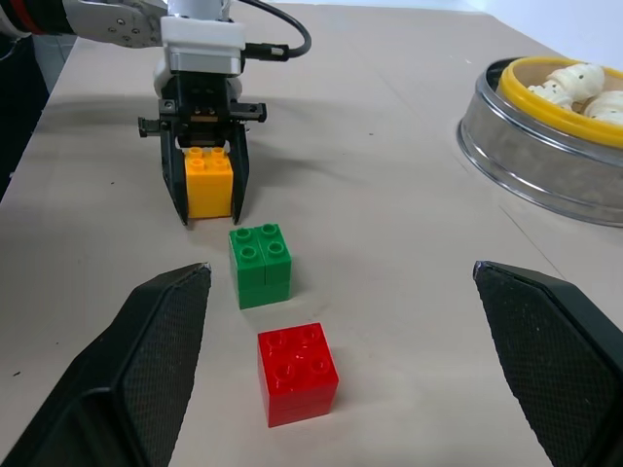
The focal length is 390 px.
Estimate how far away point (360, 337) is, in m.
0.217
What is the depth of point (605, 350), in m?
0.060
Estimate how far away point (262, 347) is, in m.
0.171
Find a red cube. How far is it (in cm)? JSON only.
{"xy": [297, 372], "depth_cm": 16.5}
